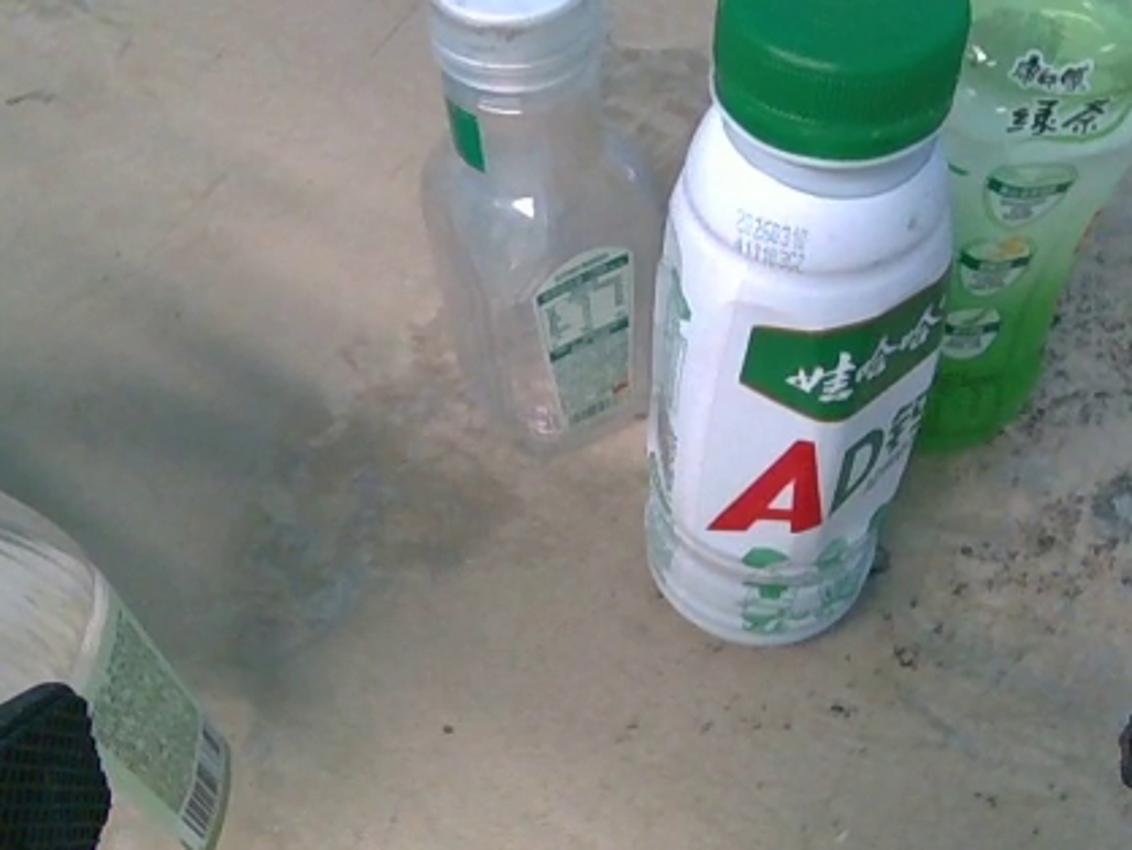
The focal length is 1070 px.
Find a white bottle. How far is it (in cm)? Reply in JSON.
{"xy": [792, 437], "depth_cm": 21.9}
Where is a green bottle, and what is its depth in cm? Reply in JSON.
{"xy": [1057, 87], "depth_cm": 22.0}
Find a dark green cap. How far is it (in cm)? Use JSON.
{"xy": [840, 17], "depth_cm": 16.3}
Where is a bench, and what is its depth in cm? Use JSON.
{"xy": [139, 58], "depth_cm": 48.9}
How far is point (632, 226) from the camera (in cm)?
29.1
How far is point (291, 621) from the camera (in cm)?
32.4
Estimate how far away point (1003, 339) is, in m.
0.302
